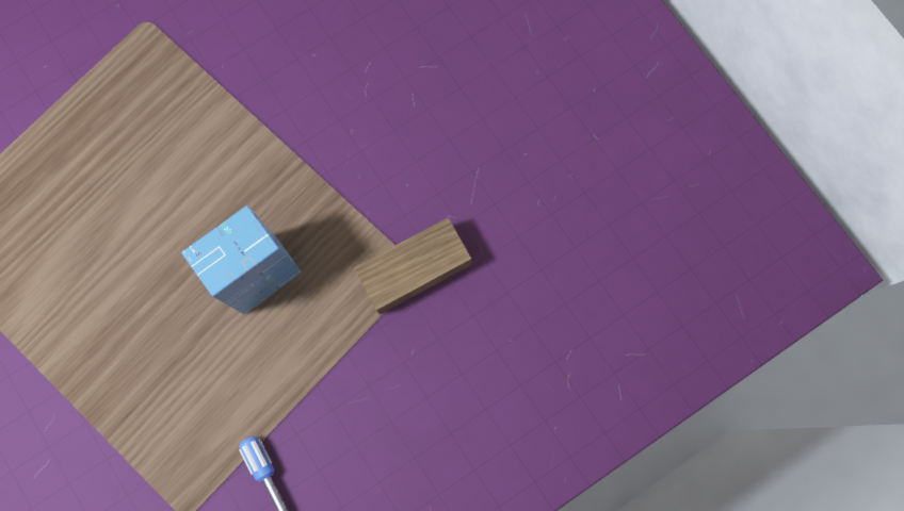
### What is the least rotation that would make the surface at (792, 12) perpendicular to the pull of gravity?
Approx. 90°

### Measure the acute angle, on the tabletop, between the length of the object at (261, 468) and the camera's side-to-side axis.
Approx. 61°

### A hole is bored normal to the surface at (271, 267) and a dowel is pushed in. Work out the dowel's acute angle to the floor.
Approx. 0°

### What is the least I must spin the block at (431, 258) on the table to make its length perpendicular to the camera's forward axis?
Approx. 29°

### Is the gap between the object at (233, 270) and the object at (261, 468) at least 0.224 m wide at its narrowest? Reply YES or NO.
NO

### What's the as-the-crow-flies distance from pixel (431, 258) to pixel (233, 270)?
Approx. 0.184 m

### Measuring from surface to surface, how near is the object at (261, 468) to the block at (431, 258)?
Approx. 0.159 m

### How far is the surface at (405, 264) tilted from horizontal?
Approx. 0°

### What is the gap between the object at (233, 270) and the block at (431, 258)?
Approx. 0.054 m

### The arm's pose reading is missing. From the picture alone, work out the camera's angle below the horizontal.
Approx. 78°

